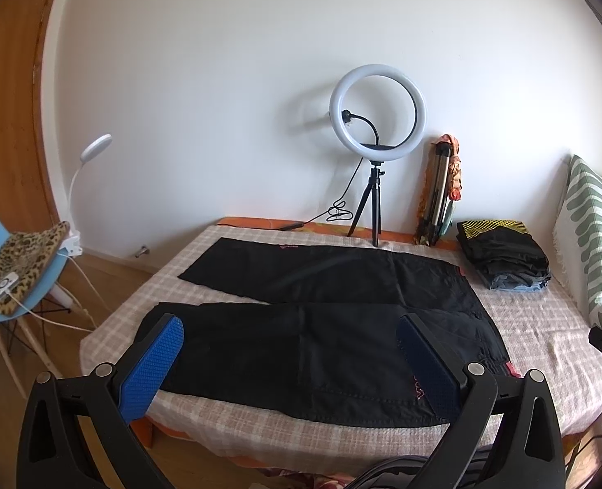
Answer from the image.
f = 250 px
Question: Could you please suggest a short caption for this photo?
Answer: Black garment spread out before a gripper

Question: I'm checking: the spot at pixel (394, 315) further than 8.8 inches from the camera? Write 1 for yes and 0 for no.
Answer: 1

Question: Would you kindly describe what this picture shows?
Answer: A gripper's two jaws reach toward a black garment laid out flat on a checked cloth, with a ring light on a stand, a folded stack of clothes and a patterned cushion around it, and a blue chair off to the left.

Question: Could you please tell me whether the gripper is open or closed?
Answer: The gripper is open.

